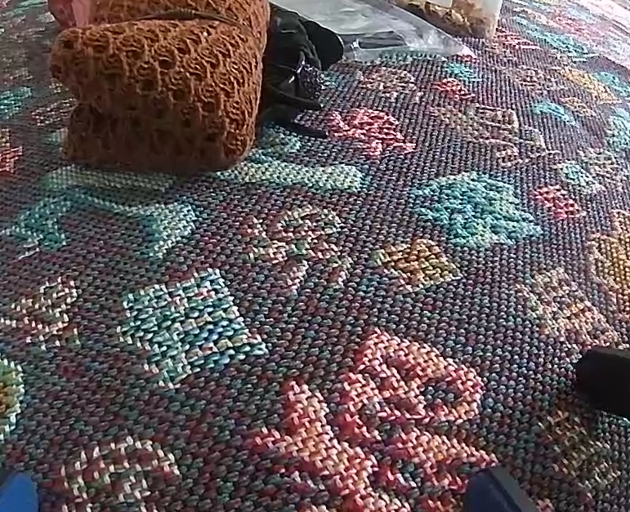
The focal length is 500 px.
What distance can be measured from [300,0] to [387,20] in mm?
66

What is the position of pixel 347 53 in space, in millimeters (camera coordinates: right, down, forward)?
(22, -123, 287)

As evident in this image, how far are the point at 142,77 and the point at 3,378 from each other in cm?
9.9

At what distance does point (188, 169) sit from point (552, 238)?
0.14 meters

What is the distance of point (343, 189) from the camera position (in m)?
0.19

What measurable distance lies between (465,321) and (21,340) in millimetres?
131

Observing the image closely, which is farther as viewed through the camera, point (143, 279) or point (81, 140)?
point (81, 140)

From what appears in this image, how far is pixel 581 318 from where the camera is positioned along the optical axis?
0.500ft

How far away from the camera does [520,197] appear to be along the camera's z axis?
0.645 ft

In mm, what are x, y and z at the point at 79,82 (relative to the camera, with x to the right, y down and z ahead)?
(-72, -58, 141)

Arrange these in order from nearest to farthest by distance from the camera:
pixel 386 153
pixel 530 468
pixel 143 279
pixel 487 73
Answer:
pixel 530 468, pixel 143 279, pixel 386 153, pixel 487 73

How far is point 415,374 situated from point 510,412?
0.03 meters

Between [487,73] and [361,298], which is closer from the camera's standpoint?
[361,298]

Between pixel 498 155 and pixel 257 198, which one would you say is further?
pixel 498 155

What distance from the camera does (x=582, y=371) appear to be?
13.1cm

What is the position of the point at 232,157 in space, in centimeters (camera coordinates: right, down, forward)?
(-2.8, -3.5, 17.1)

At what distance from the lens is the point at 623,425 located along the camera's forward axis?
0.12 meters

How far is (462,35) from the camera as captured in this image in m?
0.35

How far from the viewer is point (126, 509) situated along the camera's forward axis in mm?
95

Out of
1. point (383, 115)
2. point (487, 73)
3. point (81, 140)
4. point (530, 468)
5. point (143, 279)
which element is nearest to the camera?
point (530, 468)

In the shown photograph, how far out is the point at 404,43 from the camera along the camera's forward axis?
282mm

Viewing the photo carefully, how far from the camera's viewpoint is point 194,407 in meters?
0.12

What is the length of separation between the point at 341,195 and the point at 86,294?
9.5 centimetres
